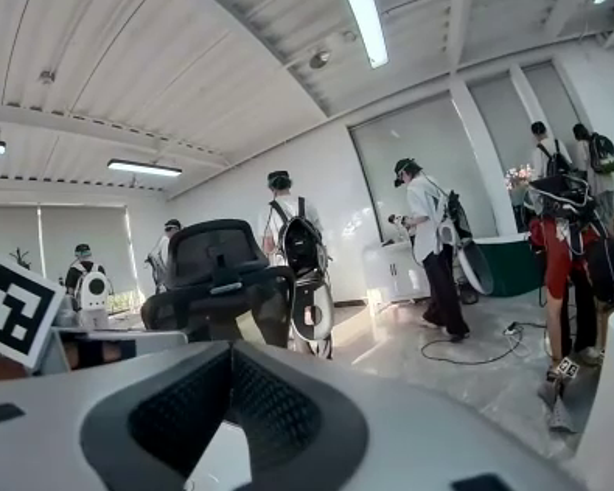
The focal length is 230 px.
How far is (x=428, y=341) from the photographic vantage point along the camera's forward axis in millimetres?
2042

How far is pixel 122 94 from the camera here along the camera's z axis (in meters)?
1.58

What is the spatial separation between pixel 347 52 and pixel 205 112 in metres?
1.83

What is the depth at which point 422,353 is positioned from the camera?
1867mm

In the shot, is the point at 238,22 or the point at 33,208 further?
the point at 33,208

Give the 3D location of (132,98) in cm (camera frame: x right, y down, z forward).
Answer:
(-173.1, -156.6, 172.2)

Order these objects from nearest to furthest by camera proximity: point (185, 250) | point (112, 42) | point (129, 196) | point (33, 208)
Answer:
point (185, 250) < point (112, 42) < point (33, 208) < point (129, 196)

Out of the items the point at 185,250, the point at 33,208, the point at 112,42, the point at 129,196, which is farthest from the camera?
the point at 129,196

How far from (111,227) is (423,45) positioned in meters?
5.60

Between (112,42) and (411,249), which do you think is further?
(411,249)

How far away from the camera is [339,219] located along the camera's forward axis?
3563 millimetres

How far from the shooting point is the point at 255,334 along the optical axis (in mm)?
377

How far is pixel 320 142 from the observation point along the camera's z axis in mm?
3574

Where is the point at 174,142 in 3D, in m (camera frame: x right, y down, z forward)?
(-1.860, -1.528, 2.841)

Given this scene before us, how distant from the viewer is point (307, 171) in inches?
144.78

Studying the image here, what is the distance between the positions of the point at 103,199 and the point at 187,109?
8.420 feet

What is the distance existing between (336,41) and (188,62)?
1357mm

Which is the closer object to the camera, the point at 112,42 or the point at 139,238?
the point at 112,42

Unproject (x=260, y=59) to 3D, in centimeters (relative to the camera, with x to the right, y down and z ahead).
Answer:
(-36.3, -186.1, 193.1)

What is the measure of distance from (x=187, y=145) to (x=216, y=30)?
2.07 meters

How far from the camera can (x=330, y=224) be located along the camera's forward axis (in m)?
3.61

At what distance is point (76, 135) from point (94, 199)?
6.305ft

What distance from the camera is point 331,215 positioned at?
3597mm
